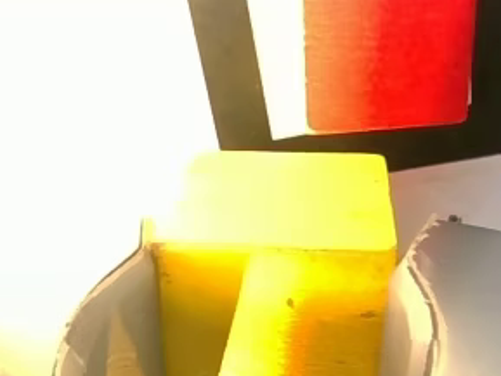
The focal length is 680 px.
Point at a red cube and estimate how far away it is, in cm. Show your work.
Position in the image: (392, 38)
Endpoints: (303, 39), (473, 34)
Size in pixels = sqrt((473 - 303)^2 + (39 - 34)^2) = 170 px
Real size ≈ 4.0 cm
Depth = focal length * real size / size in pixels = 680 * 4.0 / 170 = 16.0 cm
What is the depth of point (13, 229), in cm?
25.7
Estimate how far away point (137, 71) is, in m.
0.218
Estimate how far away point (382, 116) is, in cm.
17.4
